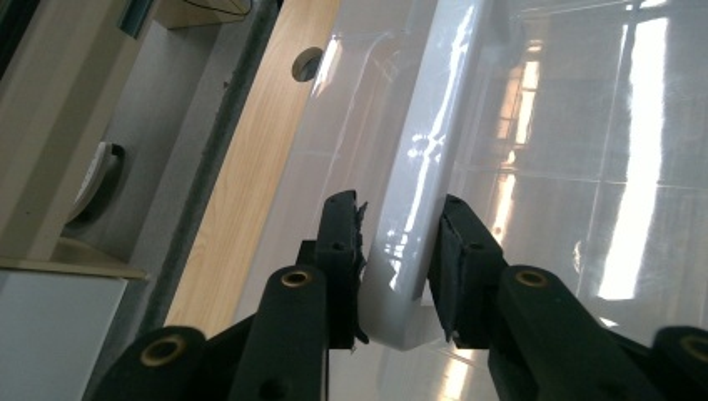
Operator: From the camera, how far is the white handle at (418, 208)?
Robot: roughly 0.092 m
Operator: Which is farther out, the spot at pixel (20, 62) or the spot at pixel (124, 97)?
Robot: the spot at pixel (124, 97)
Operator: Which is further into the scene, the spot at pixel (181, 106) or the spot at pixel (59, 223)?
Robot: the spot at pixel (181, 106)
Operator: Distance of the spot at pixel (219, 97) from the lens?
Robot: roughly 1.493 m
